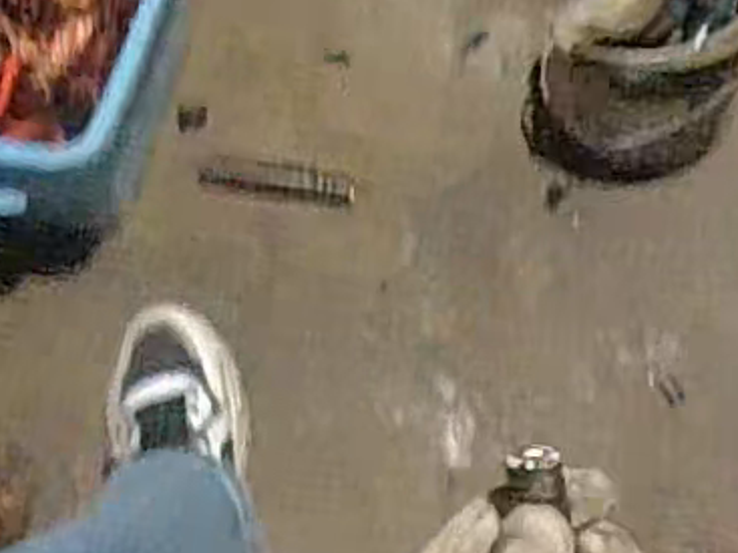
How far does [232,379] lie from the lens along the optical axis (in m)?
0.832

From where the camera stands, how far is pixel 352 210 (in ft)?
2.985

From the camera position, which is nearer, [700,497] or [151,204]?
[700,497]

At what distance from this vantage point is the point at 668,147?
0.863 metres

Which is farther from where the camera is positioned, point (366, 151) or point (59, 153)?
point (366, 151)

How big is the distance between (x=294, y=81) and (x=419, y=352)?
0.267 m

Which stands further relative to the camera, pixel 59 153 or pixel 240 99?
pixel 240 99

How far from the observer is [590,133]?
87.1 centimetres

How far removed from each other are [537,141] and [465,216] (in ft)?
0.290

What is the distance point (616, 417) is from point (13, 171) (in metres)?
0.465

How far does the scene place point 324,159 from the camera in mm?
929

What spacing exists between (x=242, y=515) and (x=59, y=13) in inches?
16.06

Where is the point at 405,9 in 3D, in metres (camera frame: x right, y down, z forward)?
(0.032, -0.236, 0.985)

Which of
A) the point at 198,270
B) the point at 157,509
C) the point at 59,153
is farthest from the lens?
the point at 198,270

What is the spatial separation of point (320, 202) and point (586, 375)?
249 millimetres

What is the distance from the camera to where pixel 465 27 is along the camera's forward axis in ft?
3.184

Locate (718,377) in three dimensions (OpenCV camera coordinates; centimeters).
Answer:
(25.8, 7.4, 84.6)

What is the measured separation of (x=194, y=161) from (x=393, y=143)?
164 millimetres

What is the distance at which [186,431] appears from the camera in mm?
764

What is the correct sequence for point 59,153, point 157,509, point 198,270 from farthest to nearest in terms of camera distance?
point 198,270, point 59,153, point 157,509

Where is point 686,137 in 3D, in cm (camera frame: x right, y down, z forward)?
(24.0, -10.5, 85.1)

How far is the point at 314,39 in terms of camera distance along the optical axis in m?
0.978

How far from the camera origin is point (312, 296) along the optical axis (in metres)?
0.888
